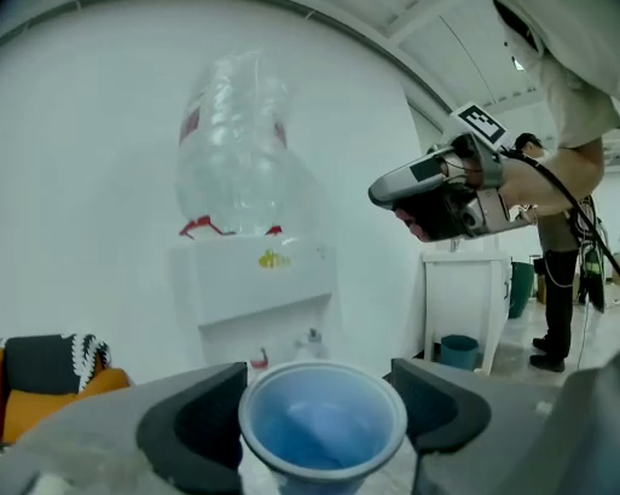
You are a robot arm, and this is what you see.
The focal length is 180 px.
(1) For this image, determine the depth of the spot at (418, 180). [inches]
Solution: 7.0 in
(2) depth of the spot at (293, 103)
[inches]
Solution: 32.2 in
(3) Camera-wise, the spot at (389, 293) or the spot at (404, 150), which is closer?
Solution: the spot at (389, 293)
